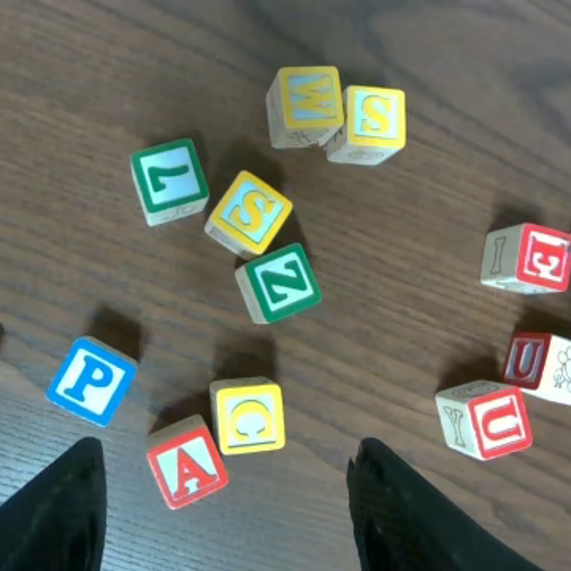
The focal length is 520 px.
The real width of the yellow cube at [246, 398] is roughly 0.031 m.
